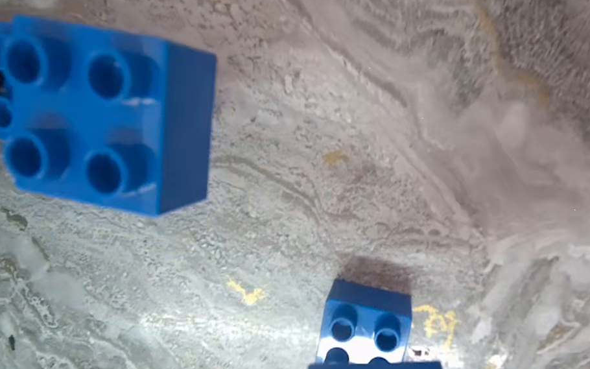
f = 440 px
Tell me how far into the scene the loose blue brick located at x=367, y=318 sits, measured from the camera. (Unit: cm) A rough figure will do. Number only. 15
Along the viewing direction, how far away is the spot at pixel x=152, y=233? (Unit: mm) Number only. 188
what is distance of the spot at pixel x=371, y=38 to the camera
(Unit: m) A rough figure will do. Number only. 0.16
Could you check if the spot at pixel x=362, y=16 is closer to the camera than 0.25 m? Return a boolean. True
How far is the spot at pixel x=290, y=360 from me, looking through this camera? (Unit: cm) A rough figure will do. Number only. 18
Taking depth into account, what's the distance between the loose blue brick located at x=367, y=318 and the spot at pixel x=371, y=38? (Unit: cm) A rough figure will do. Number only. 9
